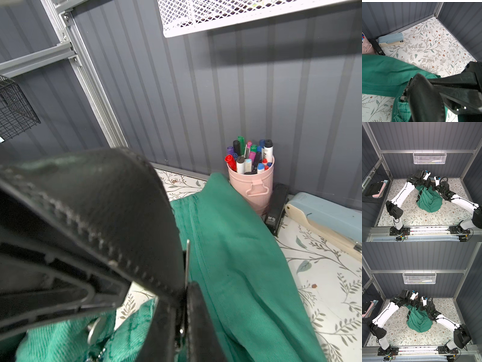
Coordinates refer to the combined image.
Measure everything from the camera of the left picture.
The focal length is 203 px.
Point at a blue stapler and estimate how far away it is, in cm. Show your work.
Pixel: (337, 225)
Opposite edges: (326, 240), (344, 206)
Span in pixels = sqrt((344 - 326)^2 + (240 - 206)^2) = 38 px
Real span: about 6.6 cm
Depth = focal length * real span / span in pixels = 203 * 6.6 / 38 = 35.3 cm
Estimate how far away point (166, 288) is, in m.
0.072
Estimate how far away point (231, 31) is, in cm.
37.0
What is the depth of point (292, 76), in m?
0.358
